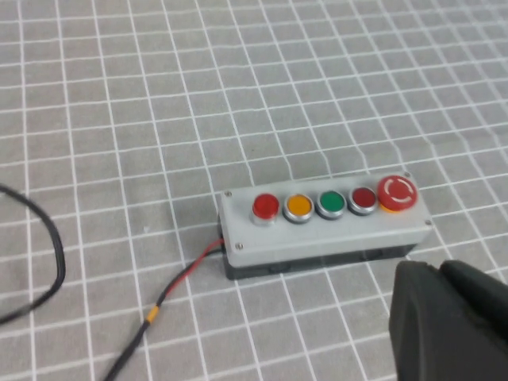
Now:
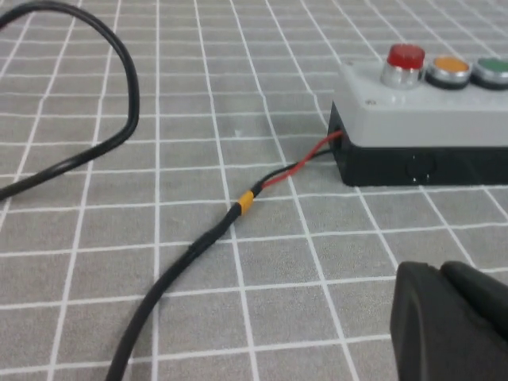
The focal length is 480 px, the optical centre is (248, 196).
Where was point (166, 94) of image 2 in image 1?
[82, 183]
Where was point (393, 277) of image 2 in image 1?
[252, 366]
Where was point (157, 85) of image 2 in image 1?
[73, 172]
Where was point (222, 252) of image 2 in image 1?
[138, 360]
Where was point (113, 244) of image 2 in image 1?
[60, 364]
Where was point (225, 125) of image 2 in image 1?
[136, 219]
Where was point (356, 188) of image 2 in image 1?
[235, 281]
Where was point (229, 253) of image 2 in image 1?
[143, 360]
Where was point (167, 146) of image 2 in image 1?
[89, 251]
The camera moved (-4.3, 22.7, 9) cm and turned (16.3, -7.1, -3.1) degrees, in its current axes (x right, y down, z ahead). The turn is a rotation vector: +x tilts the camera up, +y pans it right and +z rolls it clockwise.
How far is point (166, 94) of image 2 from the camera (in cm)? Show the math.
Same point in image 1: (82, 183)
Lens distortion: small
With the camera's turn undone = (82, 183) rotated by (-16.3, 7.1, 3.1) degrees = (140, 313)
Shift in y = 313 - 94 = 219 px
Pixels from centre = 313 - 196 = 117 px
Depth = (focal length × move down - pixels from centre × move ahead) / shift = (480 × 22.7 - 117 × 9) / 219 = (10896 - 1053) / 219 = 9843 / 219 = 44.9 cm
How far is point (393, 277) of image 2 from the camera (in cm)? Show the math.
Same point in image 1: (252, 366)
Lens distortion: small
With the camera's turn undone = (252, 366) rotated by (-16.3, 7.1, 3.1) degrees = (303, 546)
Shift in y = 546 - 277 = 269 px
Pixels from centre = 546 - 196 = 350 px
Depth = (focal length × move down - pixels from centre × move ahead) / shift = (480 × 22.7 - 350 × 9) / 269 = (10896 - 3150) / 269 = 7746 / 269 = 28.8 cm
